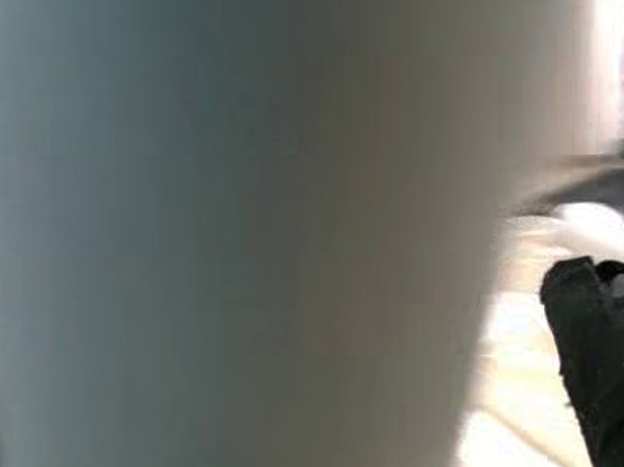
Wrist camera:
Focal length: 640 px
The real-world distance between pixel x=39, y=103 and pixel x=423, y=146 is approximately 2.9 cm.
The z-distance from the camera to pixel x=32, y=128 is 4.7 cm.
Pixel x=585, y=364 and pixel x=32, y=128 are 7.5 cm apart.
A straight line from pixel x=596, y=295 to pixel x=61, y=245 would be 7.1 cm long.
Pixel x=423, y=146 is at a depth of 4.8 cm.
